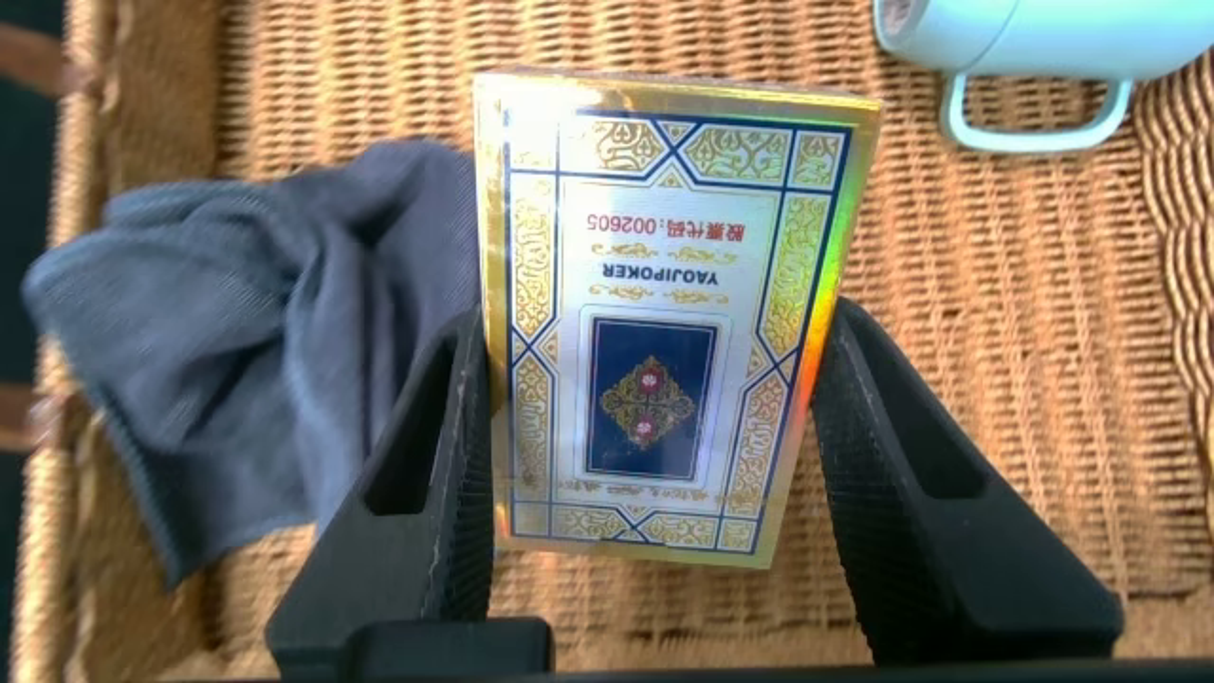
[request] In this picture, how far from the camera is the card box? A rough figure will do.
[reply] approximately 93 millimeters
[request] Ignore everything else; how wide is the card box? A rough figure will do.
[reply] approximately 57 millimeters
